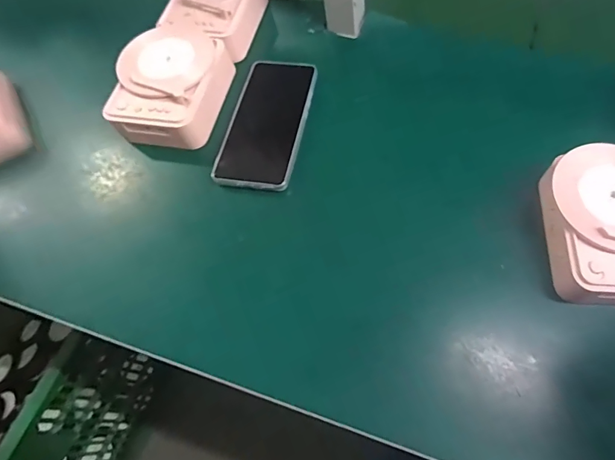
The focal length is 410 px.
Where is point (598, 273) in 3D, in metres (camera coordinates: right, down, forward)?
(0.230, 0.034, 0.301)

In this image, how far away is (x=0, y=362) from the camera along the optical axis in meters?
1.178

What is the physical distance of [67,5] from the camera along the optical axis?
79.8cm

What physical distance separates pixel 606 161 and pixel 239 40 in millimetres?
412

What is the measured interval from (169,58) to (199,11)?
0.083 metres

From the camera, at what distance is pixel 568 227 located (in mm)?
315

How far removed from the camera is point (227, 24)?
0.479 m

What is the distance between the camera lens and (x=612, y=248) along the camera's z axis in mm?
301

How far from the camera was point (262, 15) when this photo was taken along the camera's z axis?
1.711 feet

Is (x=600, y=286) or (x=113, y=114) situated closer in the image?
(x=600, y=286)

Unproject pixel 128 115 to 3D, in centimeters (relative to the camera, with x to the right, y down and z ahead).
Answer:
(-17.8, -12.0, 44.2)

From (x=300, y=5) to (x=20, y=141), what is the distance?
1.194 feet

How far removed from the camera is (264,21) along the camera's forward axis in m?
0.519

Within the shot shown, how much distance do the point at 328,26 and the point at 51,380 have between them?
681 mm

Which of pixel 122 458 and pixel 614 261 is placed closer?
pixel 614 261

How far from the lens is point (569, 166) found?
1.057ft

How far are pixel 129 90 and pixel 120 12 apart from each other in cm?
51.2

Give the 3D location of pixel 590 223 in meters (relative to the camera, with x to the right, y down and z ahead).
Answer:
(0.232, -0.005, 0.309)

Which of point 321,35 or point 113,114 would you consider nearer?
point 113,114

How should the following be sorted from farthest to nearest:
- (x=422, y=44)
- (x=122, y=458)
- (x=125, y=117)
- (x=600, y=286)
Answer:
(x=122, y=458) > (x=422, y=44) > (x=125, y=117) > (x=600, y=286)

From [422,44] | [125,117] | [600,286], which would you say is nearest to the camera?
[600,286]

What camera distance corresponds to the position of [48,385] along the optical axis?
0.740m

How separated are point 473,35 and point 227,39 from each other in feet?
1.310
